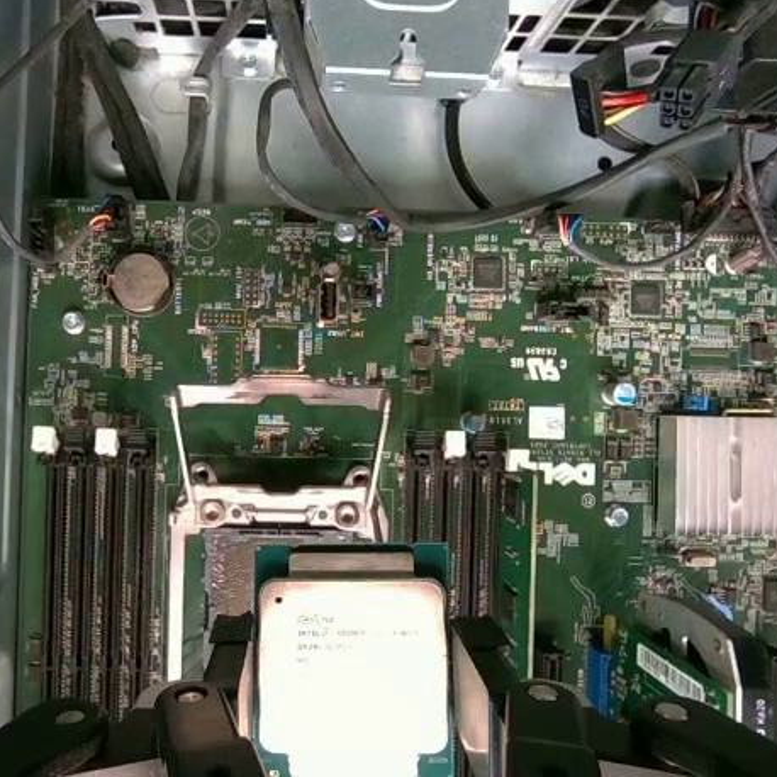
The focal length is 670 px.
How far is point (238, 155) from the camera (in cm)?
25.4
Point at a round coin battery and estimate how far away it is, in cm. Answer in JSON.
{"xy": [141, 280], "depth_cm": 23.2}
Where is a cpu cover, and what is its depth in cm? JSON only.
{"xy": [279, 408], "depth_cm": 23.7}
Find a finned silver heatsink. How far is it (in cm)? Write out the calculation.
Position in the image: (728, 472)
Edge pixels: (727, 416), (727, 535)
Apparent size = 535 - 416 = 119 px
True size ≈ 4.1 cm
Depth = focal length × true size / apparent size = 670 × 4.1 / 119 = 23.1 cm
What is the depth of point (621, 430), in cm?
24.0
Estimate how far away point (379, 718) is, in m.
0.14
